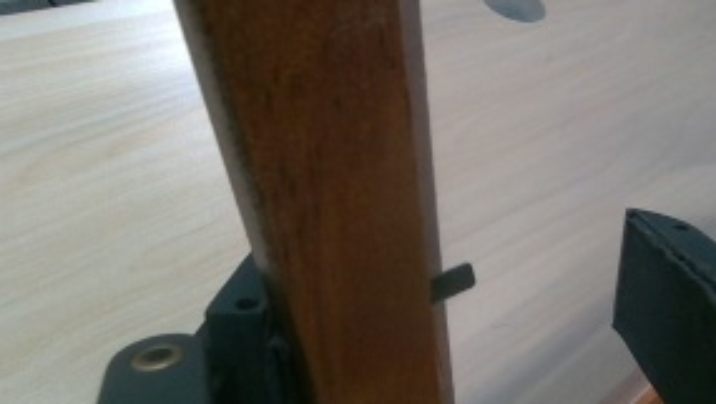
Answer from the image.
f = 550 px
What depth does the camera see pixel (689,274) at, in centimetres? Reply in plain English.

Looking through the camera, pixel (689,274) is about 6.9 cm away.

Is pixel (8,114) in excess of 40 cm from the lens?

No

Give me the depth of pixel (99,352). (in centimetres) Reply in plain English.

Pixel (99,352) sits 20.0 cm from the camera.

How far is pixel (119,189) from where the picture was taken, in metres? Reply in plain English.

In camera coordinates, pixel (119,189) has a depth of 0.245 m.

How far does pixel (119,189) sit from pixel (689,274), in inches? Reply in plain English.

From pixel (689,274) to pixel (119,189) it is 9.0 in.

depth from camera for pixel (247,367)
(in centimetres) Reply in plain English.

Relative to the camera, pixel (247,367) sits at a depth of 7.0 cm.

